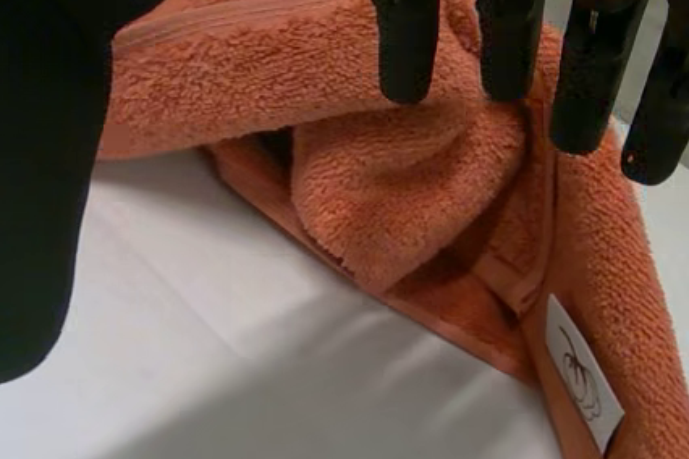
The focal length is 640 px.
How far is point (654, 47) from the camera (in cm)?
58.4
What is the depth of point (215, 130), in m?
0.223
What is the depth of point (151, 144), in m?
0.232
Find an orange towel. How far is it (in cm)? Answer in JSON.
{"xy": [443, 202], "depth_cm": 22.9}
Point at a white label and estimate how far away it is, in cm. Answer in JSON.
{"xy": [576, 364], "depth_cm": 21.9}
